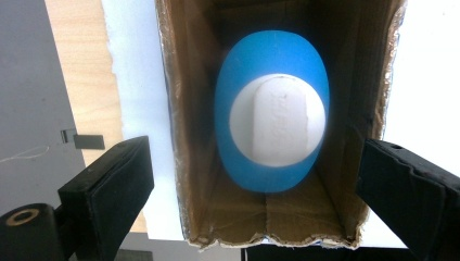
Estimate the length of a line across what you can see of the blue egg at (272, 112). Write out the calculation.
Actual size: about 8.0 cm
Edges: (272, 30), (272, 191)
Size in pixels = 191 - 30 = 161 px
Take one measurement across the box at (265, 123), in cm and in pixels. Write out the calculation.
Actual size: about 9.8 cm
Edges: (173, 123), (383, 123)
Size in pixels = 383 - 173 = 210 px
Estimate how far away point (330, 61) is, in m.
0.159
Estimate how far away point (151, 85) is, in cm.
28.7
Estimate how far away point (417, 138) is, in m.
0.263
